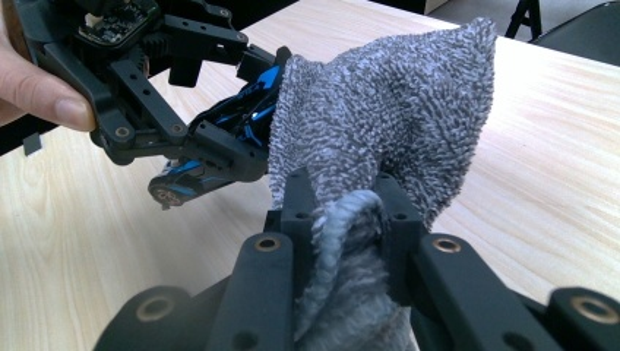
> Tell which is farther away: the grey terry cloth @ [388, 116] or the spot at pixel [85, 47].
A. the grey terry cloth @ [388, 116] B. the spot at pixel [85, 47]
B
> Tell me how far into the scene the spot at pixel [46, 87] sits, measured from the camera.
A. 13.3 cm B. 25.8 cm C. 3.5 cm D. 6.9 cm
A
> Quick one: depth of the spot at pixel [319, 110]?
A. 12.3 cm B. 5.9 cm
A
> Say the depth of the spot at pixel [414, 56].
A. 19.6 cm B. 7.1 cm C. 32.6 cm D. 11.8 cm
D
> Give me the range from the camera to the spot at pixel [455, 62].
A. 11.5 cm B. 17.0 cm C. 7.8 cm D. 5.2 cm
A
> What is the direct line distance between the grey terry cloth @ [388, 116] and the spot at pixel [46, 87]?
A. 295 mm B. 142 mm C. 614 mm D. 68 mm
B
